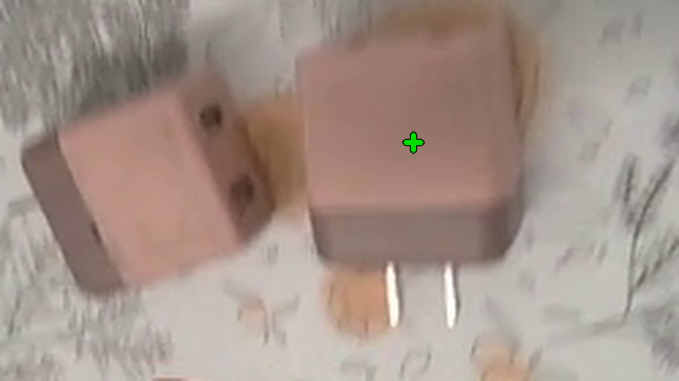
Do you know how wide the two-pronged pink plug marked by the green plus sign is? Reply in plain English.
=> roughly 0.046 meters
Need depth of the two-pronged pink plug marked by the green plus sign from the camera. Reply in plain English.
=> Around 0.210 meters.
